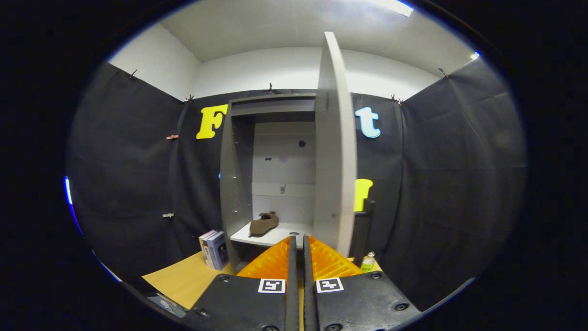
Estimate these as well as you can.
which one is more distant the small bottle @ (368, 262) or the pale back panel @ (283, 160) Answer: The pale back panel.
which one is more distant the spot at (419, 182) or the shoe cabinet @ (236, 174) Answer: The spot at (419, 182).
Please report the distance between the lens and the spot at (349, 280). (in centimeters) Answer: 5.8cm.
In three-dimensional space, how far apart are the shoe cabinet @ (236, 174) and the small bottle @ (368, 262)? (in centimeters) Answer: 72.4cm.
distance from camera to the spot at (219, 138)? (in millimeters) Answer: 1029mm.
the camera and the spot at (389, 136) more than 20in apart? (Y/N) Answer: Y.
